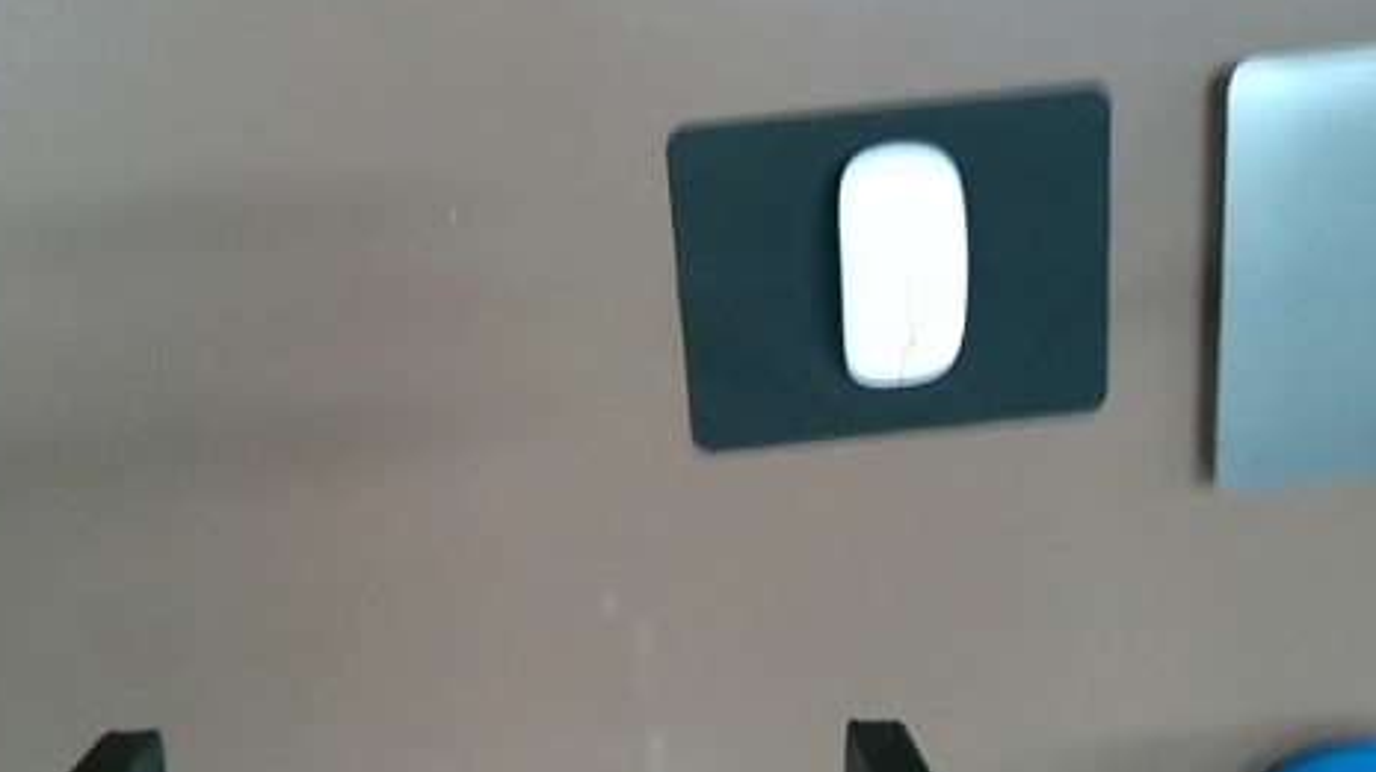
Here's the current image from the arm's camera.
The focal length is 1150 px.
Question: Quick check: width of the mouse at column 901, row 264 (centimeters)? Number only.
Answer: 6.1

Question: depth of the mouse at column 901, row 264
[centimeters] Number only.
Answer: 53.3

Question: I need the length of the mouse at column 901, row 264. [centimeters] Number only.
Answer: 11.7

